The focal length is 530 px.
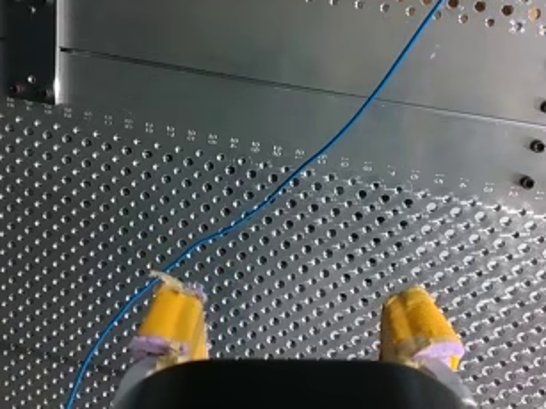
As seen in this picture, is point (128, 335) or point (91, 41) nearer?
point (91, 41)

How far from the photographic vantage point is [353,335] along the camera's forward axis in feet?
1.637

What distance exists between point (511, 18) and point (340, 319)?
0.289 meters

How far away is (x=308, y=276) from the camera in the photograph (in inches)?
19.43

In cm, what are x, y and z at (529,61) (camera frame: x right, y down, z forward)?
(19.5, -10.9, 40.8)

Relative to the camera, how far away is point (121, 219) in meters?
0.522

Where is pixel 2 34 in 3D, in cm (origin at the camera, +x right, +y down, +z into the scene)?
(-24.4, -15.3, 49.8)

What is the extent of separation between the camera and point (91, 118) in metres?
0.502

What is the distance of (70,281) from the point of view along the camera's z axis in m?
0.553

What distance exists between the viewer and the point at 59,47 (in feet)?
1.606

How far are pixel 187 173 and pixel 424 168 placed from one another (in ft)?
0.690

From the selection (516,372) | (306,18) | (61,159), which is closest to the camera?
(306,18)

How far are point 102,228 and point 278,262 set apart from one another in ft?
0.584

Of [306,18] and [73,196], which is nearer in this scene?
[306,18]

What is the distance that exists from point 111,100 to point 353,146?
222mm

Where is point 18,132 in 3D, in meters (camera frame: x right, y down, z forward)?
(-0.242, -0.068, 0.522)

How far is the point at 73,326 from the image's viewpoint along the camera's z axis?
567mm

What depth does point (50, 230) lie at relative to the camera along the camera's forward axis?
54.3 cm

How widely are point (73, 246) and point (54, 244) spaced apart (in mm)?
21

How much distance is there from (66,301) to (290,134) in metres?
0.297

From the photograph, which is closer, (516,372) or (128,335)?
(516,372)

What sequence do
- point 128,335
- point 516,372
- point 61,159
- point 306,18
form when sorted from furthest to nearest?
point 128,335
point 61,159
point 516,372
point 306,18

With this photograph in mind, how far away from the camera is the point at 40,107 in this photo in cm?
51.0
